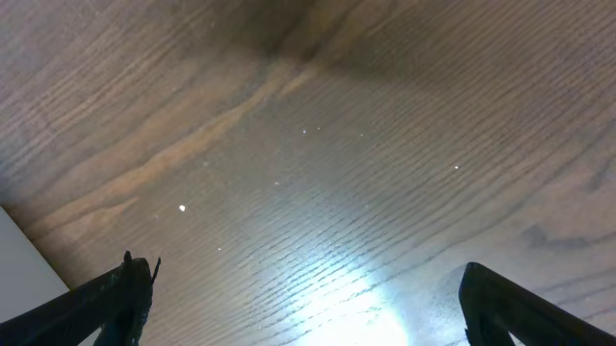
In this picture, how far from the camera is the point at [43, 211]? about 263 mm
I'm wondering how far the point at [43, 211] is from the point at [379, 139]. about 285 mm
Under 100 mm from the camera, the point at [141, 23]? no
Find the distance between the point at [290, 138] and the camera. about 236 mm
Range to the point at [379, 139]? about 230 mm
